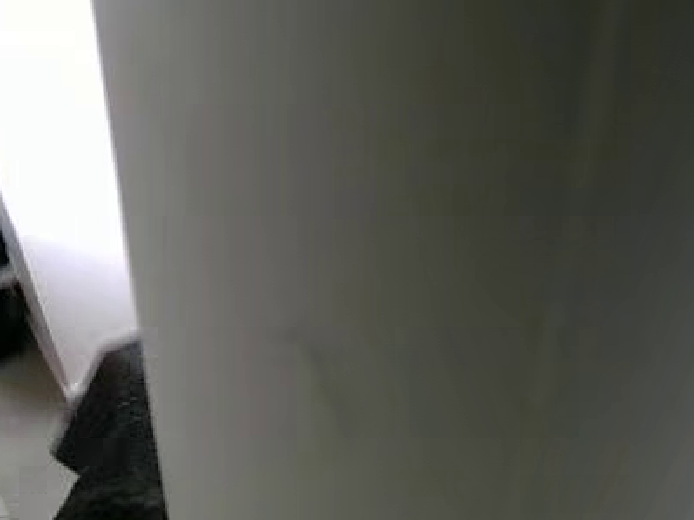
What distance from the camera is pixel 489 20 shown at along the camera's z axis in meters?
0.042

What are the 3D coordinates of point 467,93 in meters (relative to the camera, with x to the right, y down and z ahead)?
(0.007, -0.010, 0.044)

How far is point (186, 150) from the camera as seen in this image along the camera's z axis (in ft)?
0.168

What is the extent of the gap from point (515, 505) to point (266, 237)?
2.9cm

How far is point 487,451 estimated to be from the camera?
0.053 metres

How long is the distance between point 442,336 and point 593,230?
0.040 feet

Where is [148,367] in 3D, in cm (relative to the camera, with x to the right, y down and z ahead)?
(-1.8, 1.0, 6.4)

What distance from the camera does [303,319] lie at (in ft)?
0.169

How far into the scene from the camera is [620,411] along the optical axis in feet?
0.170

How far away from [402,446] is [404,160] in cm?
2.2

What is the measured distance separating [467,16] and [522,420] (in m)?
0.028

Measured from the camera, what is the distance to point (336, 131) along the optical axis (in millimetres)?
46

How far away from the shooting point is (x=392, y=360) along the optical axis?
51 mm

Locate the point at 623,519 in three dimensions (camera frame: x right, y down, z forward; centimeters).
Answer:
(2.2, 2.1, 5.7)

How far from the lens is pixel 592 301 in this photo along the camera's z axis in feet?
0.158

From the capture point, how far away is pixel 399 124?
0.045m
